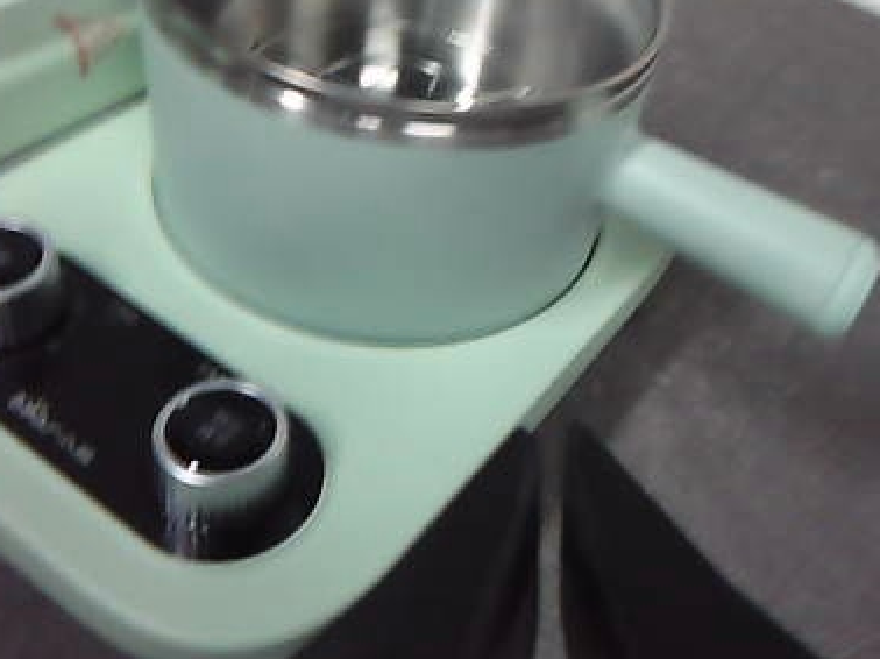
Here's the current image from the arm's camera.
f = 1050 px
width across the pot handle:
28 mm
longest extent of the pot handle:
79 mm
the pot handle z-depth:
298 mm
